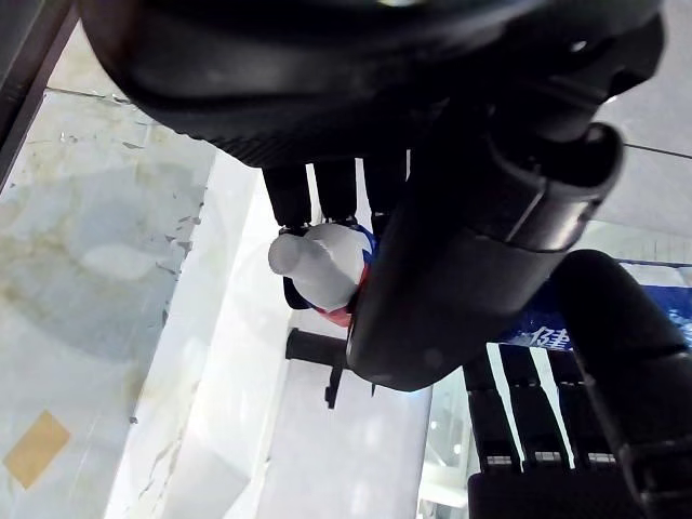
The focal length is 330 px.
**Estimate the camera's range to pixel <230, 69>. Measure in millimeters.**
approximately 47 mm

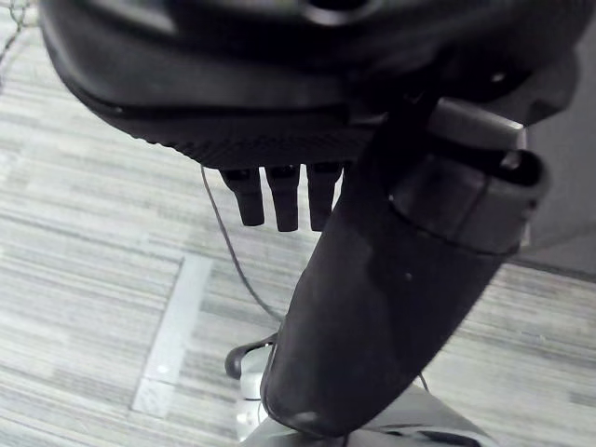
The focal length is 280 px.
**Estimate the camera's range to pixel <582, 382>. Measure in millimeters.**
approximately 641 mm

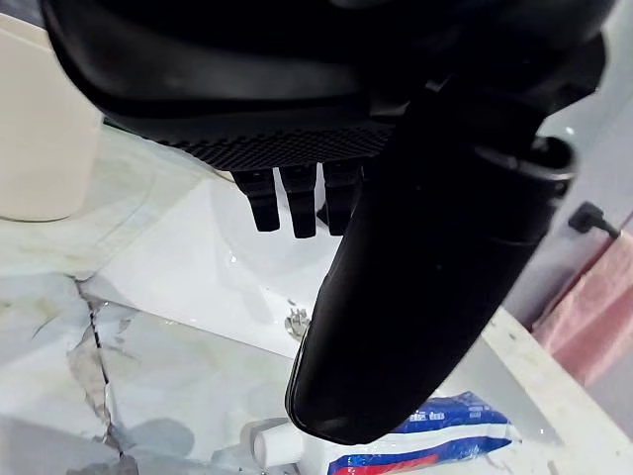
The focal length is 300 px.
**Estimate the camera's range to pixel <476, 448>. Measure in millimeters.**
approximately 216 mm

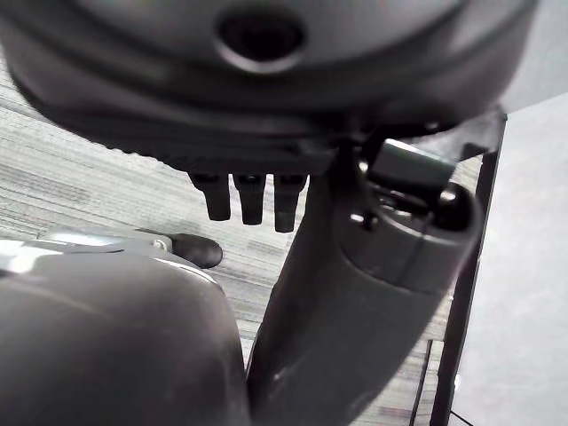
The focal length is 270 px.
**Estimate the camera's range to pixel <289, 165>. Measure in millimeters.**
approximately 68 mm

